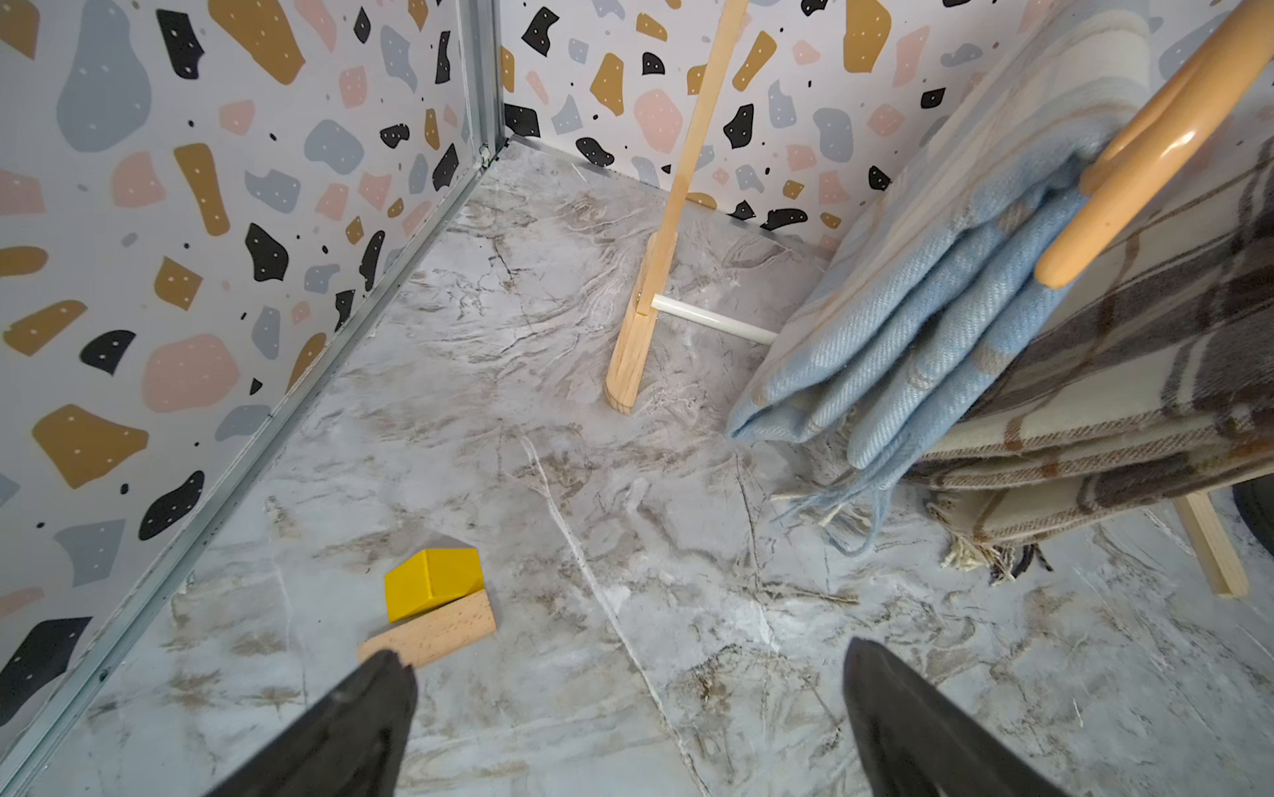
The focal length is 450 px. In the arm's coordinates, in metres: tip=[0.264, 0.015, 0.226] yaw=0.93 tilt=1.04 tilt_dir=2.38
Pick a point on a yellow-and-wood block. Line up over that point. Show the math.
Yellow-and-wood block: pixel (435, 576)
Going straight down, the gripper lands at: (556, 699)
Gap right in the picture ~ -0.079 m
Gap up in the picture ~ 0.059 m
Picture right, in the arm's axes = (cos(yaw), sin(yaw)) = (cos(0.93), sin(0.93)) = (0.598, 0.802)
Picture up, in the arm's axes = (-sin(yaw), cos(yaw)) = (-0.802, 0.598)
Move = gap right * picture right + gap up * picture up = -0.079 * (0.598, 0.802) + 0.059 * (-0.802, 0.598) = (-0.095, -0.028) m
Goal = tip + move = (0.264, 0.015) + (-0.095, -0.028) = (0.169, -0.013) m
Length of the move = sqrt((-0.095)**2 + (-0.028)**2) = 0.099 m
Lined up before the move (within 0.02 m)? 0.099 >= 0.02, so no
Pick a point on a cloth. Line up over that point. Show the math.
Cloth: pixel (1125, 416)
Going straight down, the gripper lands at: (556, 699)
Gap right in the picture ~ 0.275 m
Gap up in the picture ~ 0.116 m
Picture right, in the arm's axes = (cos(yaw), sin(yaw)) = (cos(0.93), sin(0.93)) = (0.598, 0.802)
Picture up, in the arm's axes = (-sin(yaw), cos(yaw)) = (-0.802, 0.598)
Move = gap right * picture right + gap up * picture up = 0.275 * (0.598, 0.802) + 0.116 * (-0.802, 0.598) = (0.071, 0.290) m
Goal = tip + move = (0.264, 0.015) + (0.071, 0.290) = (0.335, 0.305) m
Length of the move = sqrt(0.071**2 + 0.290**2) = 0.299 m
Lined up before the move (within 0.02 m)? 0.299 >= 0.02, so no
